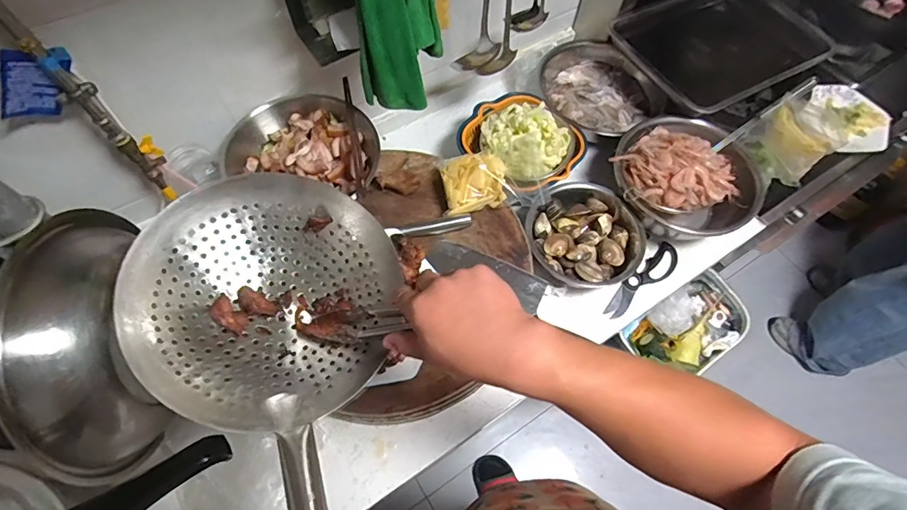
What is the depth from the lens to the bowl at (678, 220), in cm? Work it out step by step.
Opposite edges: (614, 178), (762, 178)
Actual span across the line of sight ≈ 26.5 cm
Span in pixels = 762 - 614 = 148 px
Focal length ≈ 450 px
Depth = focal length · actual span / span in pixels = 450 · 26.5 / 148 = 80.6 cm
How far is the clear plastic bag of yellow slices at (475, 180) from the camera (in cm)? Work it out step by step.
Opposite edges: (443, 189), (506, 175)
Actual span across the line of sight ≈ 10.9 cm
Span in pixels = √((506 - 443)² + (189 - 175)²) = 65 px
Depth = focal length · actual span / span in pixels = 450 · 10.9 / 65 = 75.5 cm
